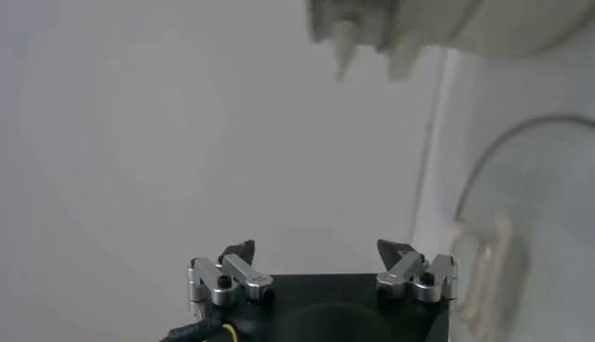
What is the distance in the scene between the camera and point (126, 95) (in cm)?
61.4

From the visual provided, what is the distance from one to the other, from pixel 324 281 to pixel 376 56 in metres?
0.509

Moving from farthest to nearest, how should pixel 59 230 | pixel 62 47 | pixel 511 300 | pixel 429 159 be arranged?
pixel 59 230 > pixel 62 47 > pixel 429 159 > pixel 511 300

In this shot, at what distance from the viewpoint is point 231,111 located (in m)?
0.613

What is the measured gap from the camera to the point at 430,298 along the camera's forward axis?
151 millimetres

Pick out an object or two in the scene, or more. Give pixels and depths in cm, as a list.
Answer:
- cover [544,214]: 25.4 cm

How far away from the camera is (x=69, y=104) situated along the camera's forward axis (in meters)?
0.631

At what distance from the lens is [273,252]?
0.651 m

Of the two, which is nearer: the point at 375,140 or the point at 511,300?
the point at 511,300

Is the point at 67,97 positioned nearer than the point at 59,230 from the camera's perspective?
Yes

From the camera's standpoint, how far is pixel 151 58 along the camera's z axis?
601 mm

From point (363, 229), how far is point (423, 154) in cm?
18.8

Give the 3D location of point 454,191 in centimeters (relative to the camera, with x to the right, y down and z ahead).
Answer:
(22.5, 2.6, 44.4)

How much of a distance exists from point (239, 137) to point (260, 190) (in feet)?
0.388

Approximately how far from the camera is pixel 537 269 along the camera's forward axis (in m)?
0.252

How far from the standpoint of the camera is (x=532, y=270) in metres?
0.258

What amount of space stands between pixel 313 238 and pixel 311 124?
0.771 ft

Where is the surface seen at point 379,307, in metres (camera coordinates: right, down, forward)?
(0.038, 0.064, 0.147)
